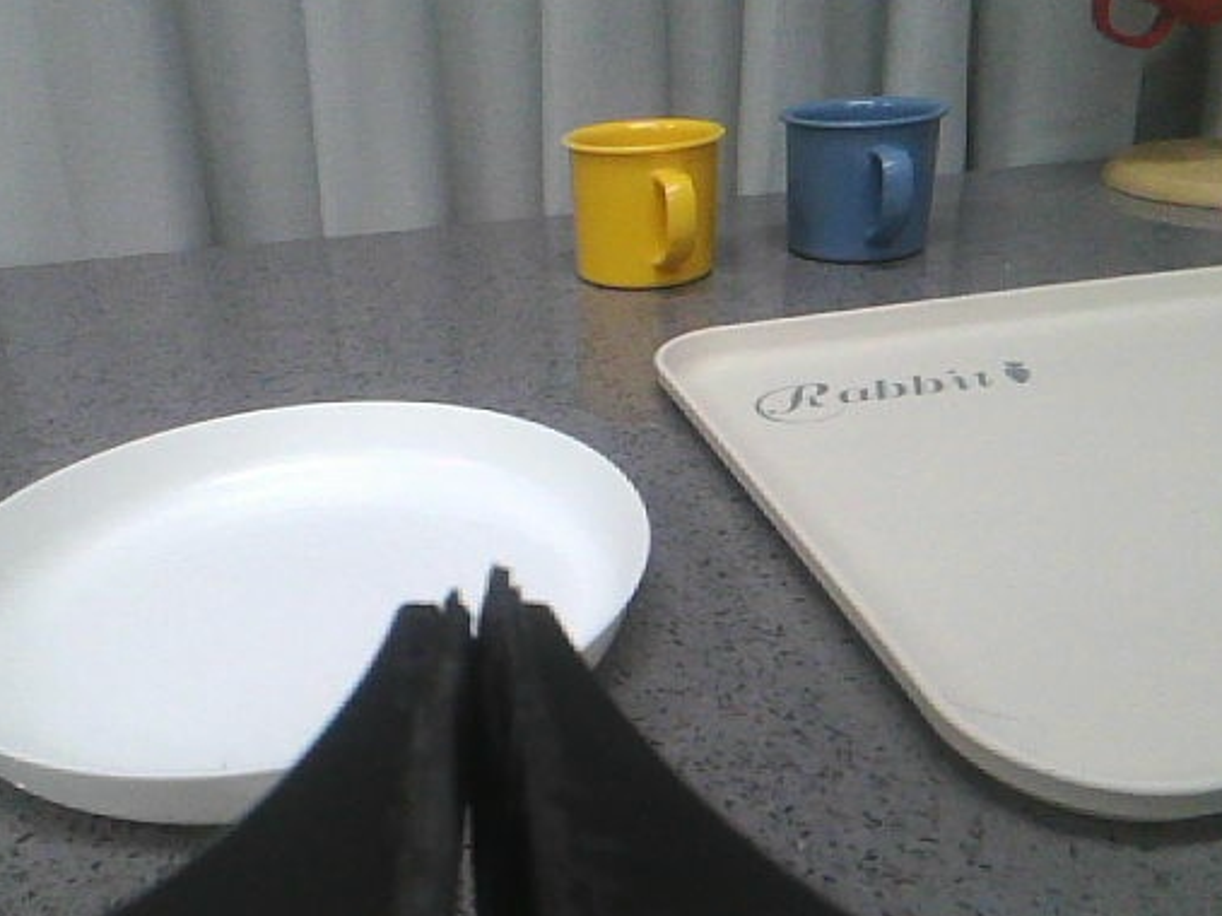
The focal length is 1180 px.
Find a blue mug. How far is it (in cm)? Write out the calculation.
Pixel: (859, 153)
Edge pixels: (789, 179), (931, 179)
Apparent size = 931 - 789 = 142 px
True size ≈ 6.5 cm
Distance = focal length * true size / apparent size = 1180 * 6.5 / 142 = 54.0 cm
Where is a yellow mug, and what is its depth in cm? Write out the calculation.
Pixel: (647, 172)
Edge pixels: (574, 203), (717, 203)
Apparent size = 717 - 574 = 143 px
True size ≈ 6.7 cm
Distance = focal length * true size / apparent size = 1180 * 6.7 / 143 = 55.3 cm
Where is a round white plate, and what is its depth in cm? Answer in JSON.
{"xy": [143, 635], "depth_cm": 30.8}
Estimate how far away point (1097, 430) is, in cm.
36.8
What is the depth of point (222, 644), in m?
0.300
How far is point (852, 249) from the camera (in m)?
0.576
